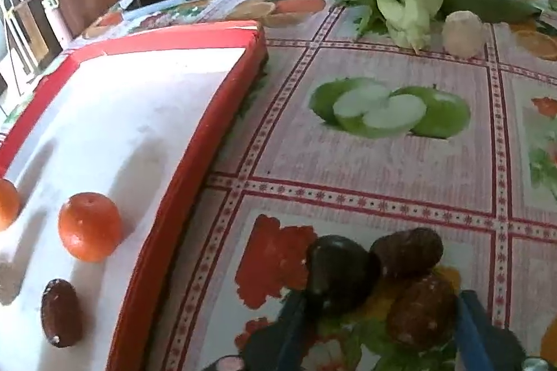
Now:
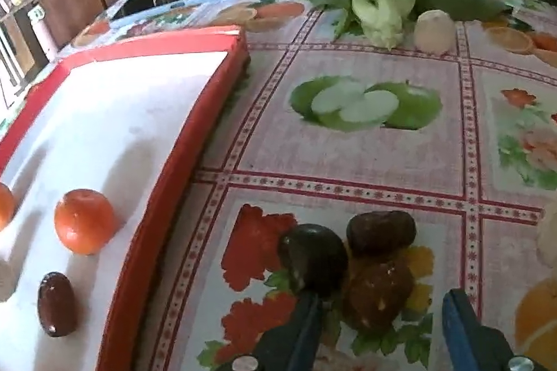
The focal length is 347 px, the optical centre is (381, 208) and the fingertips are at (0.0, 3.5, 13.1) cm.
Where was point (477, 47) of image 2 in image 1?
[506, 51]
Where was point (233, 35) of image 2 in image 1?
[251, 30]
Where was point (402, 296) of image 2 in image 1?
[429, 323]
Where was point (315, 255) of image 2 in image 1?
[337, 270]
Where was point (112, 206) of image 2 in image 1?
[119, 211]
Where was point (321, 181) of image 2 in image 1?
[344, 192]
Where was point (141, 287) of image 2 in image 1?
[149, 299]
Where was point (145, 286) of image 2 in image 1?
[154, 298]
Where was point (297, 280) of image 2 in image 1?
[319, 299]
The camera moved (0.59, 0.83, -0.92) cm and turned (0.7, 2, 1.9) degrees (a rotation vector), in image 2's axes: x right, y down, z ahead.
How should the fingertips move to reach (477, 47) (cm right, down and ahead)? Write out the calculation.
Same point in image 1: (506, 51)
Lens distortion: too large to triangulate
Depth ≈ 23.4 cm
Right of the camera ≈ 7.2 cm
Down from the camera ≈ -12.1 cm
Offset = (right, down, depth) - fingertips = (7.2, -12.1, 23.4) - (0.0, 3.5, 13.1) = (7.2, -15.6, 10.3) cm
Between the fingers? no
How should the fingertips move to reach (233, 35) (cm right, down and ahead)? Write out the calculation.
Same point in image 1: (251, 30)
Lens distortion: too large to triangulate
Depth ≈ 18.6 cm
Right of the camera ≈ -9.4 cm
Down from the camera ≈ -11.0 cm
Offset = (right, down, depth) - fingertips = (-9.4, -11.0, 18.6) - (0.0, 3.5, 13.1) = (-9.4, -14.5, 5.5) cm
Between the fingers? no
